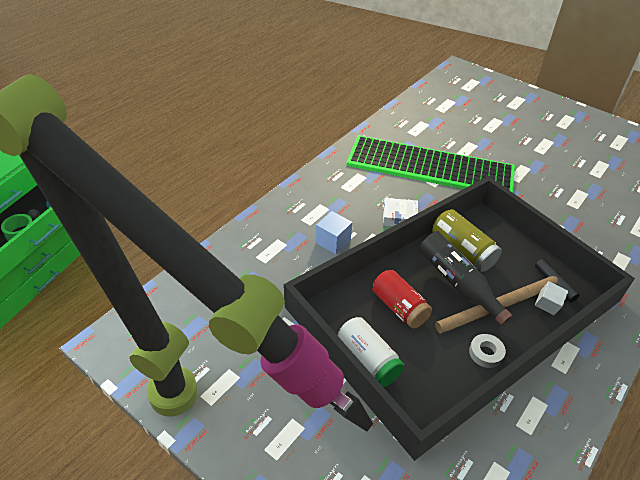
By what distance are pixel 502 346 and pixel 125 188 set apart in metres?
0.781

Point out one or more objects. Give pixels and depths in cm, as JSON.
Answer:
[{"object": "cube", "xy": [551, 298], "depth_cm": 114.8}, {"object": "bottle", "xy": [462, 275], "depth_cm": 115.6}]

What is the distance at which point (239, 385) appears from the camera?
1057 mm

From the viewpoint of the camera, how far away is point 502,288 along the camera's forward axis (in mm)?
1231

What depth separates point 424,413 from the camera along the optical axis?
1.023m

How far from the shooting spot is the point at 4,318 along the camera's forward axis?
1989 millimetres

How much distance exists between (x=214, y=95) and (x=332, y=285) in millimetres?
2148

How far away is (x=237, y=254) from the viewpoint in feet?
4.223

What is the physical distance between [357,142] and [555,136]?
0.581 m

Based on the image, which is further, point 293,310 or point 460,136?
point 460,136

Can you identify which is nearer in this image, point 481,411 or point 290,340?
point 290,340

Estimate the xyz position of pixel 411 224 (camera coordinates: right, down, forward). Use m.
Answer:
(0.205, -0.035, 1.272)

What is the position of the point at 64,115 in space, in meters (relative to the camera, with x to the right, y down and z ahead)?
(-0.304, -0.148, 0.675)

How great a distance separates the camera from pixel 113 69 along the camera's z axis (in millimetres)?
3254

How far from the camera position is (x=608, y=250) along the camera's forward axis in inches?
52.07

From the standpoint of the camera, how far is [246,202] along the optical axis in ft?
8.169

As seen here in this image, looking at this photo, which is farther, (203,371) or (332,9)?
(332,9)

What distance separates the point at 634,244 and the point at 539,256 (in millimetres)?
244
